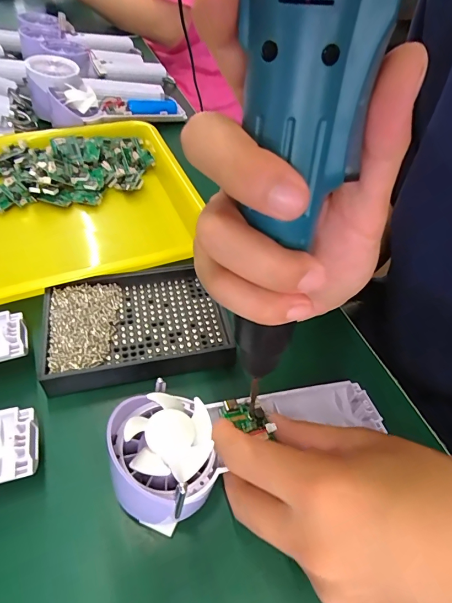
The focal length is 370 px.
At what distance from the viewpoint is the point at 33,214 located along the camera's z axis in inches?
14.74

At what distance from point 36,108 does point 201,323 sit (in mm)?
404

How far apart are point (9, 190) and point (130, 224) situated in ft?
0.420

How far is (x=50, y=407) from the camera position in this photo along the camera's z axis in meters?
0.259

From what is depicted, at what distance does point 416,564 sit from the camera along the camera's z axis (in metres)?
0.150

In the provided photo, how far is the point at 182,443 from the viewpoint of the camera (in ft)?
0.655

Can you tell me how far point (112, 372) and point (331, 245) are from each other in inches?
6.87

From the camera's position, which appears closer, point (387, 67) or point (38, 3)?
point (387, 67)

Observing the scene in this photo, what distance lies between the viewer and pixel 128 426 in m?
0.201

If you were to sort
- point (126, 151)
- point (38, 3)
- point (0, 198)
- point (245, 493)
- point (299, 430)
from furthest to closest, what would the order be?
point (38, 3)
point (126, 151)
point (0, 198)
point (299, 430)
point (245, 493)

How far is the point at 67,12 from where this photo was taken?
2.745 feet

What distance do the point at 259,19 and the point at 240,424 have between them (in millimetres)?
200

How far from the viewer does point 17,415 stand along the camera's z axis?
227 millimetres

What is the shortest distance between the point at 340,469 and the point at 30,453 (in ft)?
0.564

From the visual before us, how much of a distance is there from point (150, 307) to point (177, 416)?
11.5 centimetres

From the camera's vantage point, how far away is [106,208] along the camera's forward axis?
392mm

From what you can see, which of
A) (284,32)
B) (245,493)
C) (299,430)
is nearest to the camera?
(284,32)

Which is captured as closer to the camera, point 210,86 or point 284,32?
point 284,32

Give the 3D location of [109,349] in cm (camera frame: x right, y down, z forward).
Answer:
(-8.5, 3.5, 27.4)

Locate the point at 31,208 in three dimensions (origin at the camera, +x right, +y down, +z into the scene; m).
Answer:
(-0.197, -0.095, 0.379)

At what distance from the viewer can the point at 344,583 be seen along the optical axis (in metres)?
0.151

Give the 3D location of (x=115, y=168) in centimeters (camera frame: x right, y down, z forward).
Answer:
(-12.0, -14.4, 40.6)
